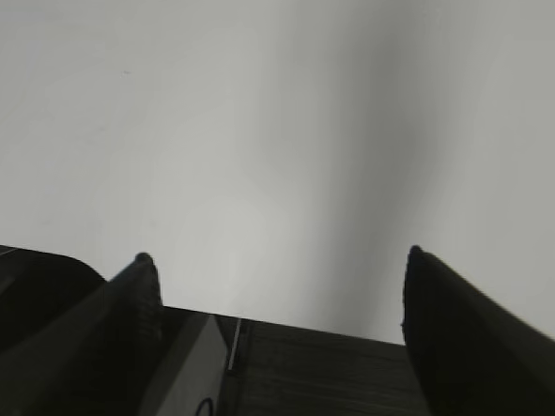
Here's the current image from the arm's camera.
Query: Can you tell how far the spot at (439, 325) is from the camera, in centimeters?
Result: roughly 9.9 cm
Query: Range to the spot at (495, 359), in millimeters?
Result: roughly 76 mm
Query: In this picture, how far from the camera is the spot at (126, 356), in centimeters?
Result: roughly 9.8 cm
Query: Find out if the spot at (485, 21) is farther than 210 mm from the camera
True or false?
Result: true
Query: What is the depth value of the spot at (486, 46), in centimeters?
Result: roughly 32.8 cm
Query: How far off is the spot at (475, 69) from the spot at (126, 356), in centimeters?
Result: roughly 31.9 cm
